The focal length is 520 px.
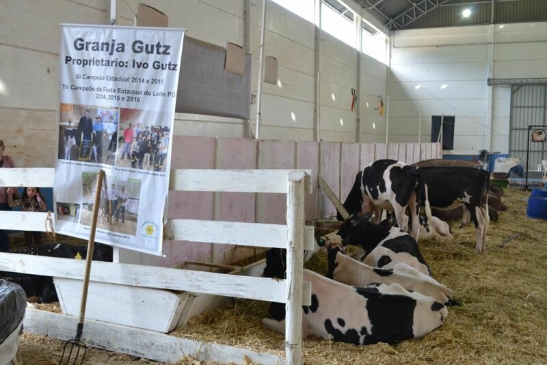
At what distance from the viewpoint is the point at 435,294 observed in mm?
5184

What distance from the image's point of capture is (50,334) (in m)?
4.32

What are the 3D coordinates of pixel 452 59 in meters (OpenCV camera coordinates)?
(10.43, -7.13, 29.94)

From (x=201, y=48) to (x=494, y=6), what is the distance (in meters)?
28.2

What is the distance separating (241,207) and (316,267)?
1274 mm

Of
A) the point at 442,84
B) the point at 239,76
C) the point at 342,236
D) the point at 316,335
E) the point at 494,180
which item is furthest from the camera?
the point at 442,84

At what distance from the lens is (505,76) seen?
2877 centimetres

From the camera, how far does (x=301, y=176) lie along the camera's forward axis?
11.3ft

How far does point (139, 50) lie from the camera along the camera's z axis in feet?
12.7

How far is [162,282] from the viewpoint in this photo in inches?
153

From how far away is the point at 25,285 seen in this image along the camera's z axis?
500cm

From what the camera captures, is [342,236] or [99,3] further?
[99,3]

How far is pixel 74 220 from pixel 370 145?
954 cm

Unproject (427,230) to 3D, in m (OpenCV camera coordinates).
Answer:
(2.71, 0.84, 9.08)

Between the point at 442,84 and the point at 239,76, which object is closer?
the point at 239,76

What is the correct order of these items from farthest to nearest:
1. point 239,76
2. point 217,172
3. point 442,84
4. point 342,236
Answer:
point 442,84 → point 342,236 → point 239,76 → point 217,172

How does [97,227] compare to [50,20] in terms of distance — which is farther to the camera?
[50,20]

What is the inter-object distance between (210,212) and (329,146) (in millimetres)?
4557

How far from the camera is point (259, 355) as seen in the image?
3.59 m

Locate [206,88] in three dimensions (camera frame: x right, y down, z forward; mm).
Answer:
(-713, -995, 5453)

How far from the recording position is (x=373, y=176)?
29.8 feet

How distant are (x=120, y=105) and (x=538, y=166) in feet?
94.9

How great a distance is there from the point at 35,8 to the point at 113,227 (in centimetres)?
627
